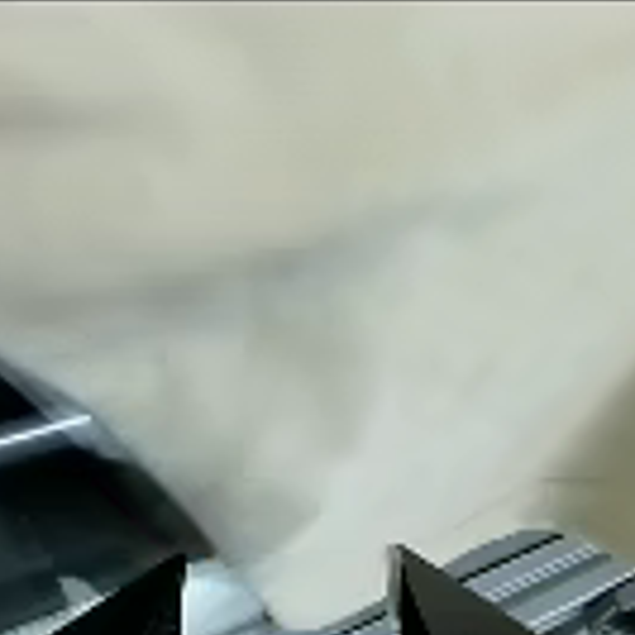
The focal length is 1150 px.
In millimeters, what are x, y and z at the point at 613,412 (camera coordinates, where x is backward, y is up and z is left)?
(-231, -19, -59)

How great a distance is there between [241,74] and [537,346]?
0.303ft

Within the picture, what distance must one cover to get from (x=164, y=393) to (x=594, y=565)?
0.230 meters

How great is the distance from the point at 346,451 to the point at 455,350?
0.025 metres

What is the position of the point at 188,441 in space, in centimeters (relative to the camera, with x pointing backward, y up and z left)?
(-16.3, -1.8, 1.8)

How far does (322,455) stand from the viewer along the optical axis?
187 millimetres

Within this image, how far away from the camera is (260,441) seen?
0.174 m

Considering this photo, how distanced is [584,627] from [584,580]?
2.1 centimetres

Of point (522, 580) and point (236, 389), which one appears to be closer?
point (236, 389)

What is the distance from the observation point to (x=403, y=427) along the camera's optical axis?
0.194 meters

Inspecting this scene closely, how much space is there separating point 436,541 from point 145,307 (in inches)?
5.20

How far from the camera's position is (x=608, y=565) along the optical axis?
1.141 feet

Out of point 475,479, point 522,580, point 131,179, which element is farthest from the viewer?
point 522,580

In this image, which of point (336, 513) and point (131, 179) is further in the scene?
point (336, 513)

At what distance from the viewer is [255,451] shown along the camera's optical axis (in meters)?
0.175

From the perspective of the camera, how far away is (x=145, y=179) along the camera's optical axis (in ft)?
0.404

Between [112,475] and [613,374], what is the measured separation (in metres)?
0.104

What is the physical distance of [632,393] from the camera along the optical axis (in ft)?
0.746

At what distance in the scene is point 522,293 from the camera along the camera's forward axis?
6.93 inches

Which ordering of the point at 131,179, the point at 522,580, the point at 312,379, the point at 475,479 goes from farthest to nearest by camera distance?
1. the point at 522,580
2. the point at 475,479
3. the point at 312,379
4. the point at 131,179

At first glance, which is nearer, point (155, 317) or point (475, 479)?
point (155, 317)

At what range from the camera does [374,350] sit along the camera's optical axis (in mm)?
169

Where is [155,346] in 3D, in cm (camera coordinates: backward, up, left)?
(-14.3, -0.4, 2.0)
